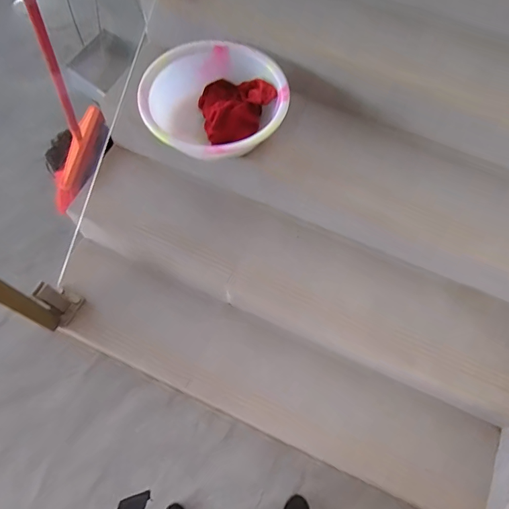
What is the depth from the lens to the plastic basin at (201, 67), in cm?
101.1
